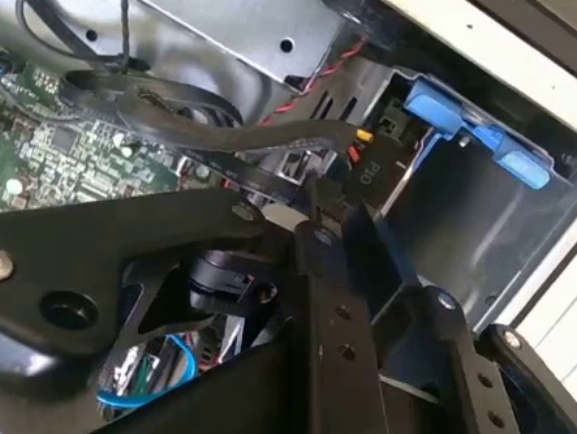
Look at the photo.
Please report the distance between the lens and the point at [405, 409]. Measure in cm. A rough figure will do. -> 8 centimetres from the camera.
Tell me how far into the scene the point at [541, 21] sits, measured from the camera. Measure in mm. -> Roughly 123 millimetres from the viewpoint.
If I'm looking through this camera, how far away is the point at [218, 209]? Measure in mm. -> Approximately 108 millimetres.
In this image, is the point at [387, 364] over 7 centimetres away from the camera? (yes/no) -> yes
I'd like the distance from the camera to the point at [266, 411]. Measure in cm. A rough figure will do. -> The depth is 7 centimetres.
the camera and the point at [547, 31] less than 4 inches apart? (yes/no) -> no
